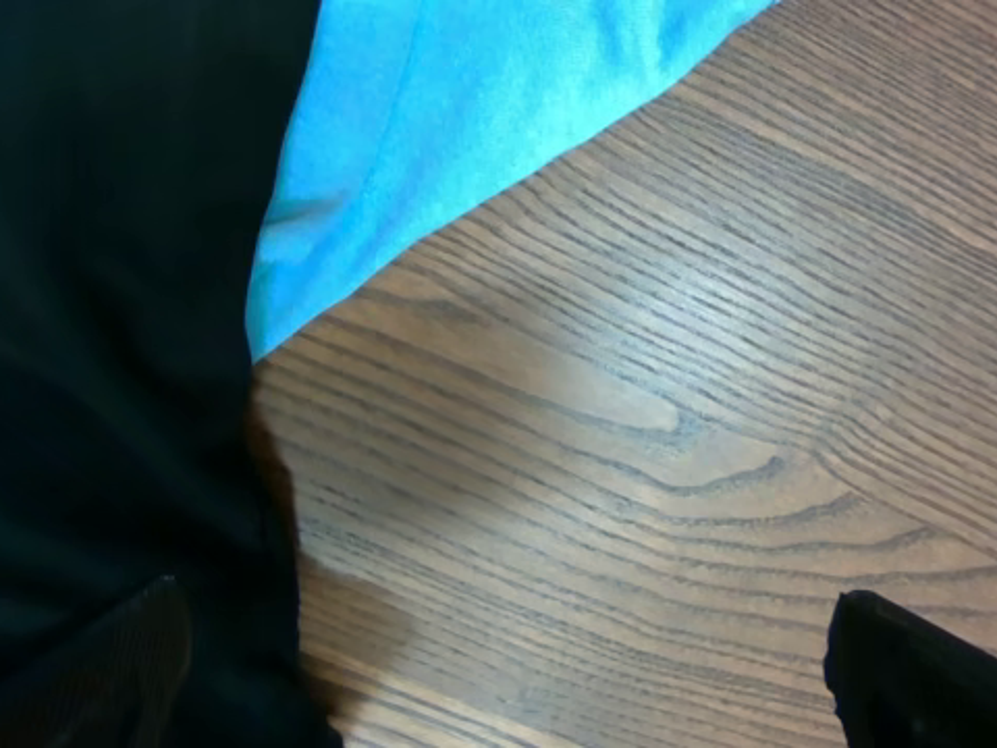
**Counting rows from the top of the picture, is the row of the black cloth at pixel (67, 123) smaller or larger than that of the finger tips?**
Smaller.

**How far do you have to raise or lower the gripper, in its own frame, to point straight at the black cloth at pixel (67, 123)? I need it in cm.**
5.4 cm up.

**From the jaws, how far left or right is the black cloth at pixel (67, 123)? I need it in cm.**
12.0 cm to the left.

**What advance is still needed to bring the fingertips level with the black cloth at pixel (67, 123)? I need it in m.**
About 0.122 m.

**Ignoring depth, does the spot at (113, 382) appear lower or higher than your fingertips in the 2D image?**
Higher.

